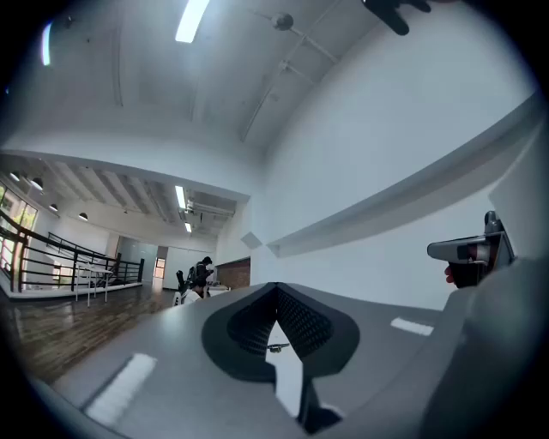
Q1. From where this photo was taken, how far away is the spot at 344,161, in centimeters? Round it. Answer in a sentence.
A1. The spot at 344,161 lies at roughly 67 centimeters from the camera.

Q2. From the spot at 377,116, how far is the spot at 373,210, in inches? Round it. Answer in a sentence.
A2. Taking depth into account, the spot at 377,116 and the spot at 373,210 are 21 inches apart.

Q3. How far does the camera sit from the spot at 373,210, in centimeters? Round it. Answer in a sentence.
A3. The distance between the lens and the spot at 373,210 is 62 centimeters.

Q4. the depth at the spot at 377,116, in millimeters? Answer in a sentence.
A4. The camera sees the spot at 377,116 at a depth of 482 millimeters.

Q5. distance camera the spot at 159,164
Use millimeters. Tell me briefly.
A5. The depth of the spot at 159,164 is 1072 millimeters.

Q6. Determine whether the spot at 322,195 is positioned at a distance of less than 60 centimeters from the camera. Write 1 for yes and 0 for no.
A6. 0

